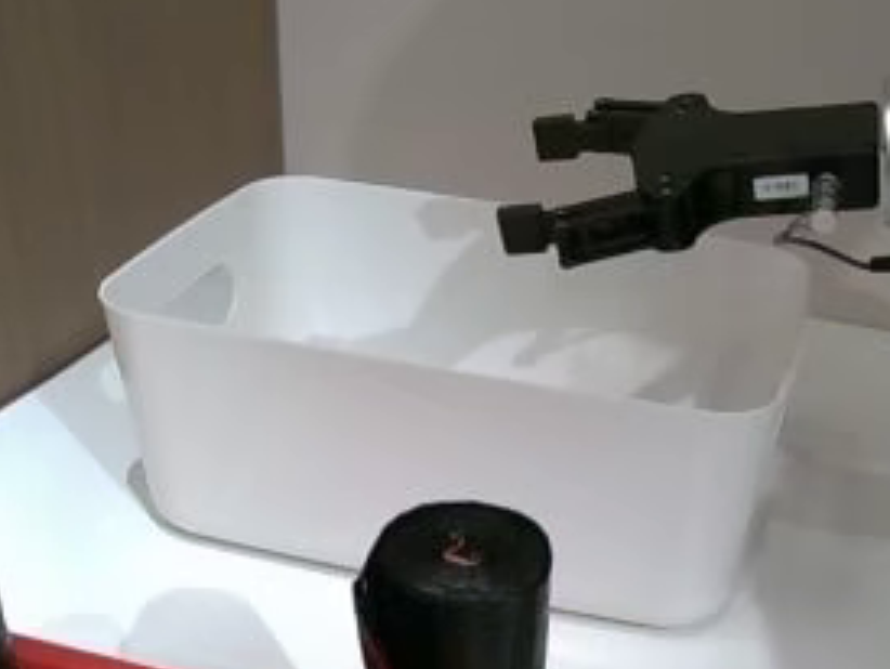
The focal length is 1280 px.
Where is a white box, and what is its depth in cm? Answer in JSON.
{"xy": [342, 355], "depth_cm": 51.0}
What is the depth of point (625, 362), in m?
0.69
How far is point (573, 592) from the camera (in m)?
0.55
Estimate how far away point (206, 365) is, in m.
0.53
